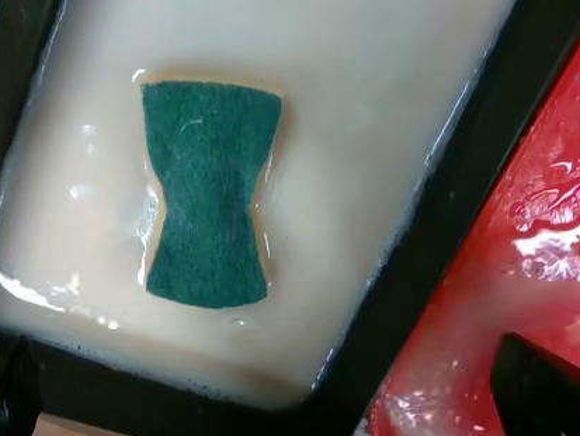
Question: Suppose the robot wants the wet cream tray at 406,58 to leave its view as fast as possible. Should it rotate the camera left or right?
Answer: left

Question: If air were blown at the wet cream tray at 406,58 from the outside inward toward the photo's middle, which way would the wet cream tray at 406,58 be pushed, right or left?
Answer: left

